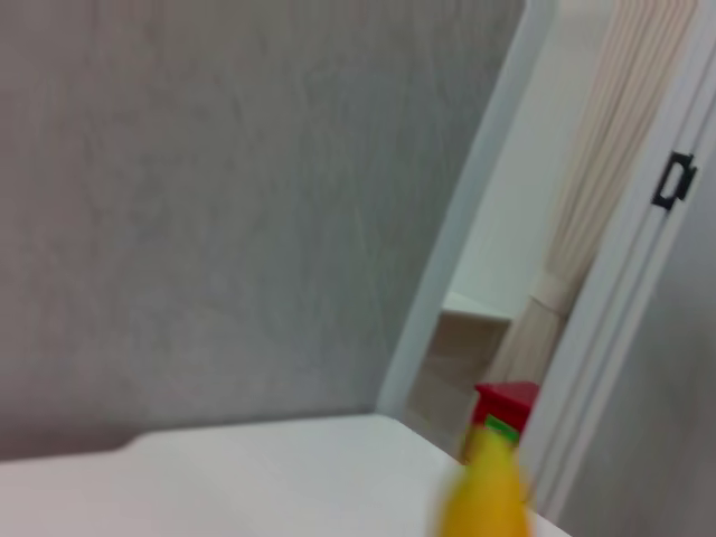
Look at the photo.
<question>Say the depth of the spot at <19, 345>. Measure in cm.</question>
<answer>approx. 52.7 centimeters</answer>
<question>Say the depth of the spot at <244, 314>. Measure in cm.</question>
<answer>approx. 69.9 centimeters</answer>
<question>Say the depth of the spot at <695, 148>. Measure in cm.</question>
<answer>approx. 145.0 centimeters</answer>
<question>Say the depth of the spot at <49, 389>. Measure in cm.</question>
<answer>approx. 56.5 centimeters</answer>
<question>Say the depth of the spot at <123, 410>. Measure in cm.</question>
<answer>approx. 63.2 centimeters</answer>
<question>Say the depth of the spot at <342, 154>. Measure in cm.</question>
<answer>approx. 71.1 centimeters</answer>
